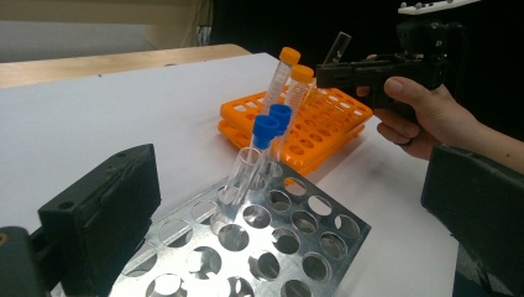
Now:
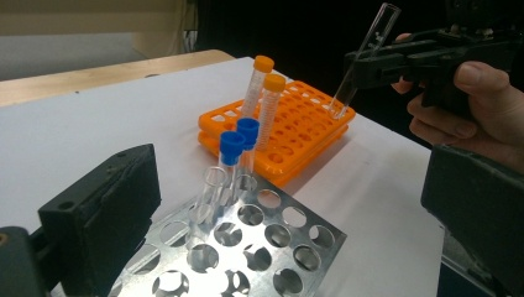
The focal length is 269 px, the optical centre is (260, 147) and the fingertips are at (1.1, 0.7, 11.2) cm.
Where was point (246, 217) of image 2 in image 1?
[272, 202]
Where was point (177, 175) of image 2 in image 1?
[195, 162]
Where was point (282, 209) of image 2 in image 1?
[308, 197]
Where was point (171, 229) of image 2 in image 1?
[201, 207]
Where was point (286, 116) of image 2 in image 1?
[305, 112]
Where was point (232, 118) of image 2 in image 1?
[254, 109]
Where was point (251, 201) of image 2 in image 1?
[278, 187]
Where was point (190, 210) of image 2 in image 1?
[219, 192]
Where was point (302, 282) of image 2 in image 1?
[326, 270]
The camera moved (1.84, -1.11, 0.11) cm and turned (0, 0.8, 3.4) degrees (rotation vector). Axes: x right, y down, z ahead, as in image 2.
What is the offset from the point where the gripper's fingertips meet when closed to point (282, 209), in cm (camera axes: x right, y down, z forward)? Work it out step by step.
In image 1: (308, 197)
Lens distortion: small
Without the rotation = (308, 197) rotated by (0, -0.8, -3.4) degrees = (307, 194)
Disparity in x = 307 − 282 = 25 px
Pixels from centre = 307 − 260 = 47 px
Depth = (focal length × move right − pixels from centre × move ahead) / disparity = (269 × 1.84 − 47 × 0.11) / 25 = (494.96 − 5.17) / 25 = 489.79 / 25 = 19.6 cm
Right of the camera = (x − centre x) × depth / focal length = (282 − 260) × 19.6 / 269 = 1.6 cm
Down from the camera = (y − centre y) × depth / focal length = (209 − 147) × 19.6 / 269 = 4.5 cm
Offset = (right, down, depth) − fingertips = (1.6, 4.5, 19.6) − (1.1, 0.7, 11.2) = (0.5, 3.8, 8.4) cm
Between the fingers? no
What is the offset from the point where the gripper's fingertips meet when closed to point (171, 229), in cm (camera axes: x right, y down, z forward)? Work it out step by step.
In image 1: (201, 207)
Lens distortion: small
Without the rotation = (201, 207) rotated by (0, -0.8, -3.4) degrees = (201, 211)
Disparity in x = 201 − 171 = 30 px
Pixels from centre = 201 − 260 = -59 px
Depth = (focal length × move right − pixels from centre × move ahead) / disparity = (269 × 1.84 − (-59) × 0.11) / 30 = (494.96 − (-6.49)) / 30 = 501.45 / 30 = 16.7 cm
Right of the camera = (x − centre x) × depth / focal length = (171 − 260) × 16.7 / 269 = -5.5 cm
Down from the camera = (y − centre y) × depth / focal length = (229 − 147) × 16.7 / 269 = 5.1 cm
Offset = (right, down, depth) − fingertips = (-5.5, 5.1, 16.7) − (1.1, 0.7, 11.2) = (-6.6, 4.4, 5.5) cm
Between the fingers? no
